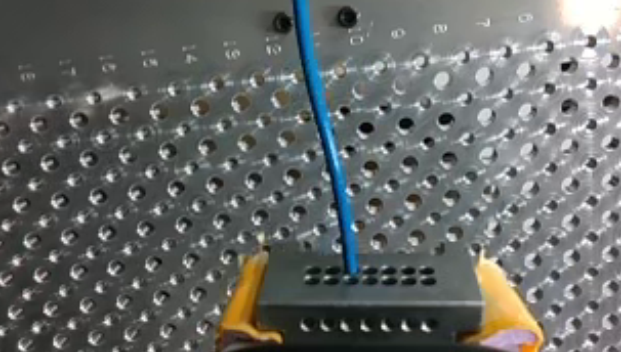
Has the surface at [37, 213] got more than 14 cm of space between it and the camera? yes
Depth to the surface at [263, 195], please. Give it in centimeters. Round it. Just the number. 32
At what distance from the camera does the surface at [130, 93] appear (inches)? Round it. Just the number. 12
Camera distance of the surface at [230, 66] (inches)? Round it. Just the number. 12
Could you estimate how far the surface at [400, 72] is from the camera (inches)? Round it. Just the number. 12
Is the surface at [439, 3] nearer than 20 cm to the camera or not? no
